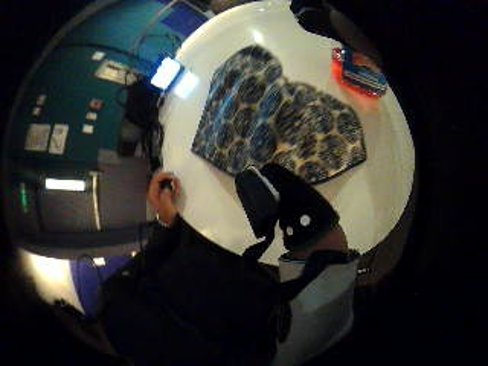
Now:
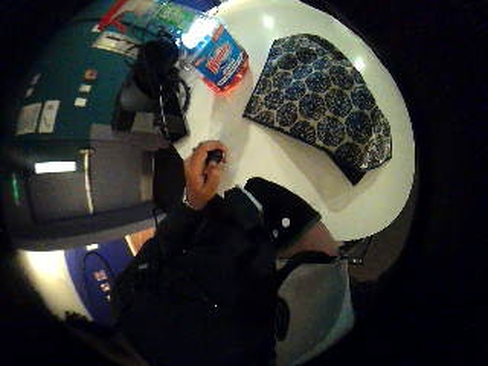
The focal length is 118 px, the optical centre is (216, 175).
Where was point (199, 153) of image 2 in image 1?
[153, 181]
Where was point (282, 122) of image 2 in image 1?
[211, 154]
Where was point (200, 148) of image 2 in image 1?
[154, 178]
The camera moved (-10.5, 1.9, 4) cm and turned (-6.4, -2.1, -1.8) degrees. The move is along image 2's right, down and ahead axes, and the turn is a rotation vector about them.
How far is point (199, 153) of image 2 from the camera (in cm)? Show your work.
In image 1: (153, 181)
Lens distortion: too large to triangulate
Estimated depth: about 21.8 cm
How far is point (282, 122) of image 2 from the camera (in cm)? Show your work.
In image 1: (211, 154)
Lens distortion: too large to triangulate
Estimated depth: about 16.9 cm
